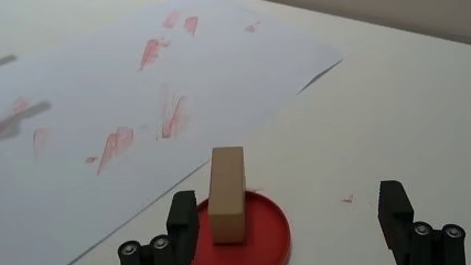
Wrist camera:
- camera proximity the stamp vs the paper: the stamp
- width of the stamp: 2 centimeters
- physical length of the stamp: 5 centimeters
